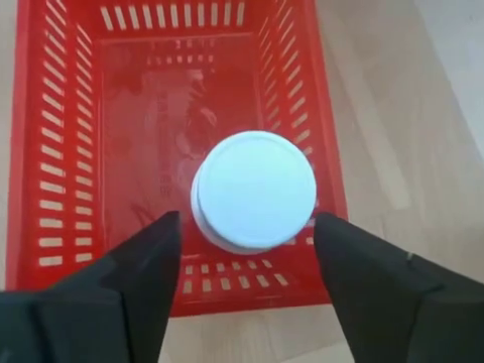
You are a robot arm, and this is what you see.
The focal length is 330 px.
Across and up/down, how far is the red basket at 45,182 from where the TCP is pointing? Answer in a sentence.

The planar move that aligns the end effector with the red basket at 45,182 is 7.4 centimetres to the left and 1.3 centimetres up.

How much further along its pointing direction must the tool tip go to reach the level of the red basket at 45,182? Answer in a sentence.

The remaining forward travel before the fingers are even with the red basket at 45,182 is 1.8 centimetres.

